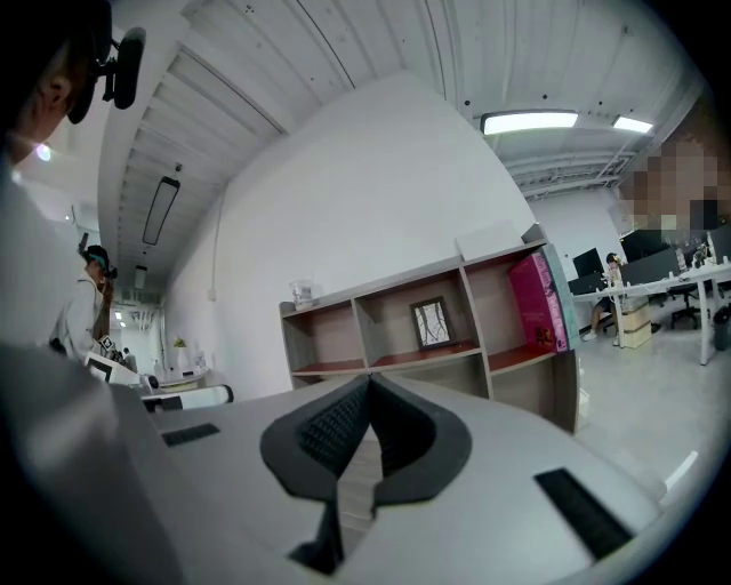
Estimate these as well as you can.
viewer distance to the point at [463, 363] ... 47.0 cm
lens-to-point at [297, 257] distance ... 77.1 cm
camera range gap the point at [281, 166] over the point at [498, 177] ... 50.2 cm
camera depth of the point at [249, 314] ... 87.4 cm
the point at [450, 310] z-depth ... 51.2 cm
viewer distance to the point at [267, 314] ... 80.7 cm
est. distance the point at [463, 363] to the point at [450, 310] ... 17.3 cm
